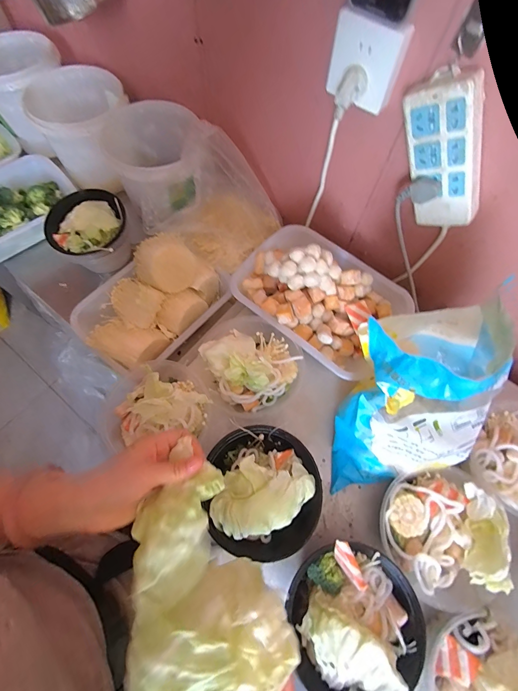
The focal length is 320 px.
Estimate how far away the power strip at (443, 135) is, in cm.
42.5
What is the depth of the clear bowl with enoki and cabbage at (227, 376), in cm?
52.6
